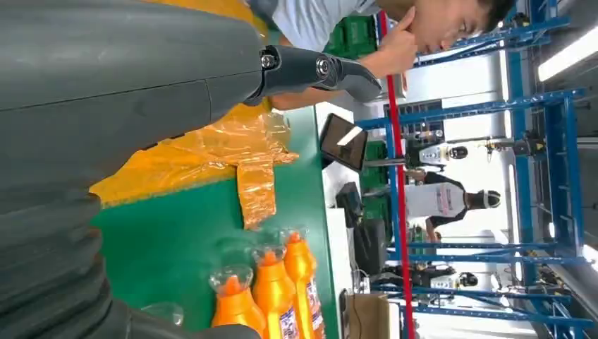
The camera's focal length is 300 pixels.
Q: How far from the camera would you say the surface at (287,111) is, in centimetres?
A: about 70.3 centimetres
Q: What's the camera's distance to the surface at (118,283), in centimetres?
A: about 30.9 centimetres
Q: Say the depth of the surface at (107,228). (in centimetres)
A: about 30.2 centimetres
